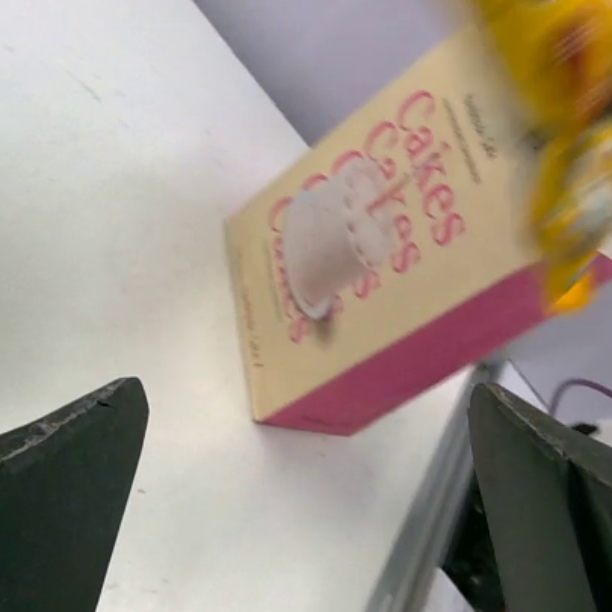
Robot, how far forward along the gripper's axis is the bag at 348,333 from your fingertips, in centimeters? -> about 18 cm
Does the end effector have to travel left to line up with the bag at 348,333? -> no
